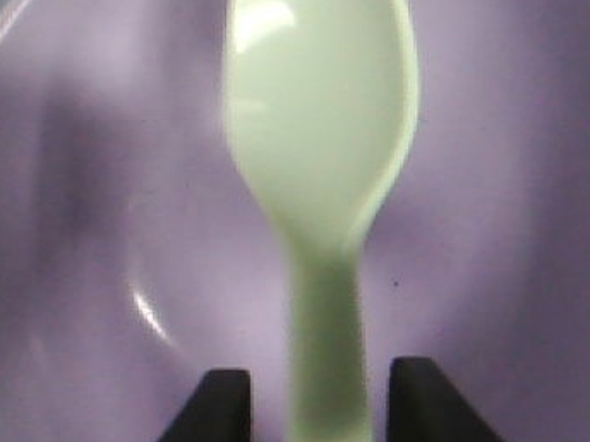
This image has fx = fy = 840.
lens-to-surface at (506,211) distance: 18.8 centimetres
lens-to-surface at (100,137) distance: 18.2 centimetres
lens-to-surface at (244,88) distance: 14.6 centimetres
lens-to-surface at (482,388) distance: 18.3 centimetres
